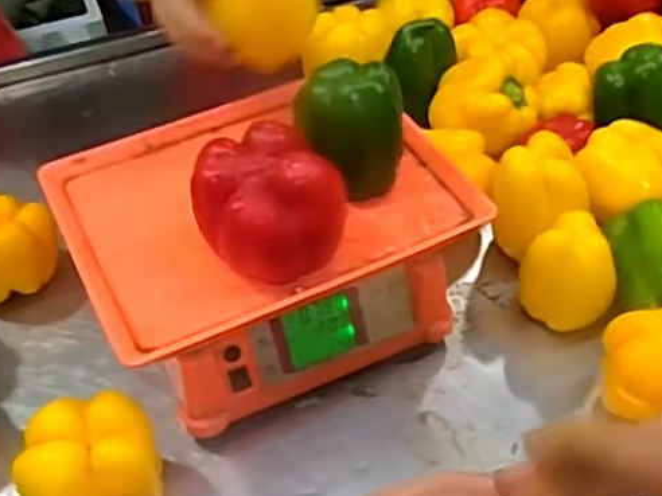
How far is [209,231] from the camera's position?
57.7 centimetres

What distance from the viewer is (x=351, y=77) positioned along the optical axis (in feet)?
1.997

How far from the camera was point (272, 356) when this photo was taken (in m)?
0.616

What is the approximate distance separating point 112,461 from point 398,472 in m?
0.206

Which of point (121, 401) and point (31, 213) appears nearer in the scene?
point (121, 401)

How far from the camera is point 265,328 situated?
2.004 ft

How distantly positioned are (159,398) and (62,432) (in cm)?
13.9

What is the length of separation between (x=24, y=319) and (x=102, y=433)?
0.229 m

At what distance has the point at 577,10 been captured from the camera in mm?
912

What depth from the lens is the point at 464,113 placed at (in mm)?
816

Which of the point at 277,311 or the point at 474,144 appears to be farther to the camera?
the point at 474,144

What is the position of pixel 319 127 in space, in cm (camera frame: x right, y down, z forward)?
(-0.8, -8.7, 60.3)

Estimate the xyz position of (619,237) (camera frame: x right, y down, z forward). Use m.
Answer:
(0.241, -0.009, 0.688)

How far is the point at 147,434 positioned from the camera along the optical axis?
57.8 cm

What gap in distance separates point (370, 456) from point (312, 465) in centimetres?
4.5

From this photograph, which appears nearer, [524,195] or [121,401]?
[121,401]

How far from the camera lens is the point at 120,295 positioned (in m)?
0.595

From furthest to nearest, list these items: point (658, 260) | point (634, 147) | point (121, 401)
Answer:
point (634, 147)
point (658, 260)
point (121, 401)

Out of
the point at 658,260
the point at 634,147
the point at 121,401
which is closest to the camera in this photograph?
the point at 121,401

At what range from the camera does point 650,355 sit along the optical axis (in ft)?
1.912

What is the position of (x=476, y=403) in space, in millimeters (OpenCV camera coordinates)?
(115, 123, 645)

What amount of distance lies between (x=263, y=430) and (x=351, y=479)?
0.270 ft

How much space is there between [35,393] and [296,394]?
0.720 ft
